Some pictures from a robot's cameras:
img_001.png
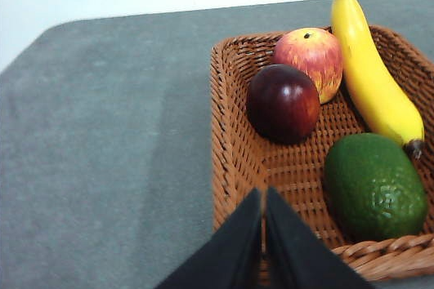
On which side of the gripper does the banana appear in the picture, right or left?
right
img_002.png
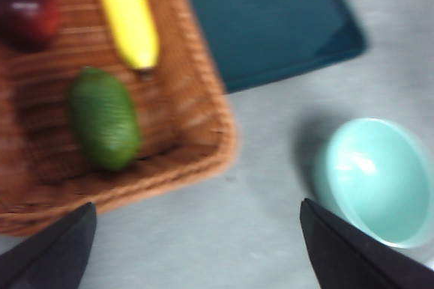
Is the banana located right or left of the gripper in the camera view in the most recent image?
left
